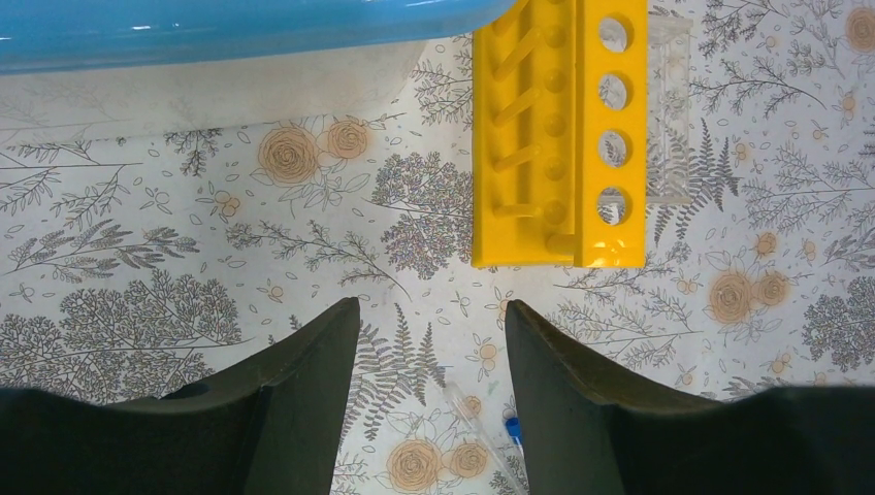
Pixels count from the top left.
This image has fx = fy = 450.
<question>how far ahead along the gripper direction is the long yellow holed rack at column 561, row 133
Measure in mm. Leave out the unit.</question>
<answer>189</answer>
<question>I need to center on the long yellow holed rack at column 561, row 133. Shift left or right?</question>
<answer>right</answer>
